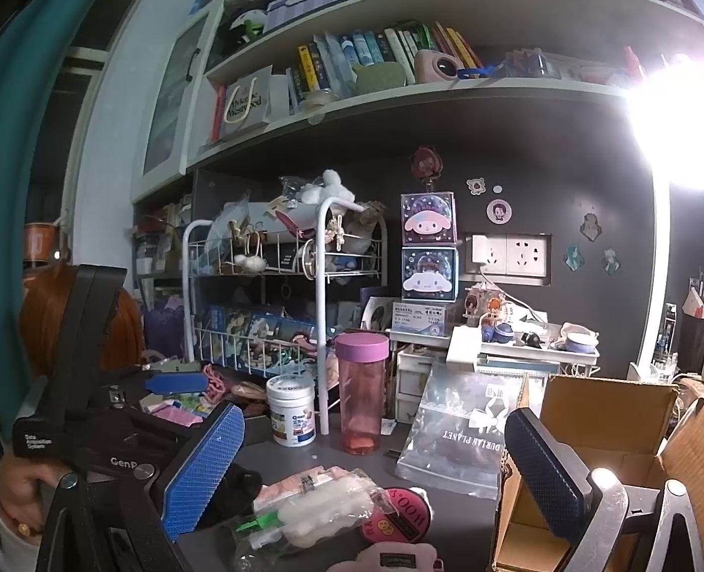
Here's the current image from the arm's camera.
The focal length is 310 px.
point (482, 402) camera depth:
37 centimeters.
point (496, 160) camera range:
54 centimeters.
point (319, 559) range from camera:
21 centimeters.
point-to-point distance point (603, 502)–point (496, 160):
63 centimeters.
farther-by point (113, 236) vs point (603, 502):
76 centimeters.
